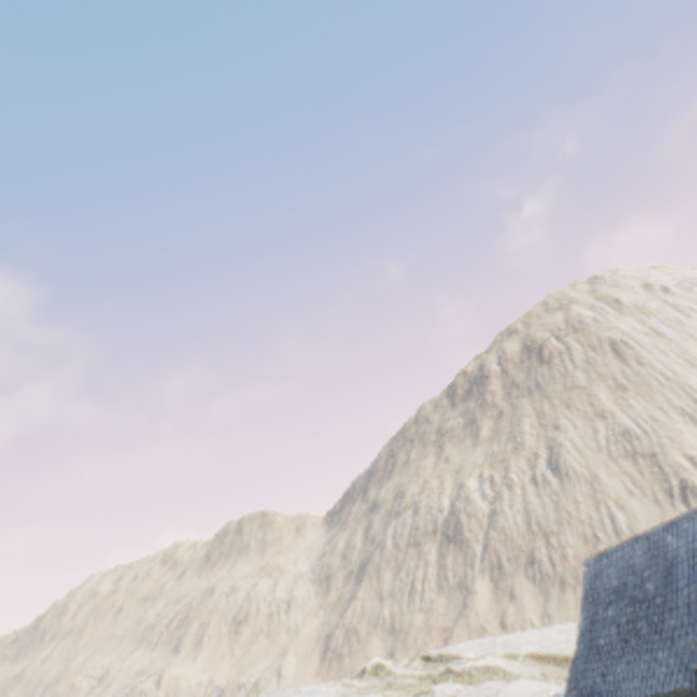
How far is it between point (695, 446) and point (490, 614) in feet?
85.3

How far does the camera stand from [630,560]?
785 inches

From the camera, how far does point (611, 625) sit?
1954 centimetres

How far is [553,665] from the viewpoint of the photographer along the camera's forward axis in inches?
1384

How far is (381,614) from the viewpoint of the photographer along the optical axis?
83.8 m

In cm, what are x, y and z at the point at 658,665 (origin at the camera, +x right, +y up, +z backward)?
(687, -681, -1726)

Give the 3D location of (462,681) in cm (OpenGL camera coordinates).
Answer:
(517, -1437, -3503)

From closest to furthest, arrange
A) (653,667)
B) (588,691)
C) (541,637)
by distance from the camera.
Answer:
(653,667)
(588,691)
(541,637)

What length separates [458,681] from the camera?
115 ft

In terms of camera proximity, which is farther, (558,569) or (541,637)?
(558,569)

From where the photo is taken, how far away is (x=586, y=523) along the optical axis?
74290 millimetres

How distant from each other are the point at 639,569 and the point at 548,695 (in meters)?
11.9

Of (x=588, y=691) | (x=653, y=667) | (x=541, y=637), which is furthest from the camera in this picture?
(x=541, y=637)

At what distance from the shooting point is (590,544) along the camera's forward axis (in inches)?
2820

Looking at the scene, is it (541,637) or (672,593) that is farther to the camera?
(541,637)

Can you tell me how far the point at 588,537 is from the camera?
72528 mm

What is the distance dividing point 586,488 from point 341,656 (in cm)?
3072

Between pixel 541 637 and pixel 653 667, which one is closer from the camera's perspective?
pixel 653 667

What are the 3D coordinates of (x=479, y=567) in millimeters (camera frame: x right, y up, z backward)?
(13562, -21653, -79213)

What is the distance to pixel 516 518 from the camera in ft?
265

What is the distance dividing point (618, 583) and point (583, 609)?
1.57 meters

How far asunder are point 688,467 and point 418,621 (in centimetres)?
3056

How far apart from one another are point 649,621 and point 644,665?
108 centimetres
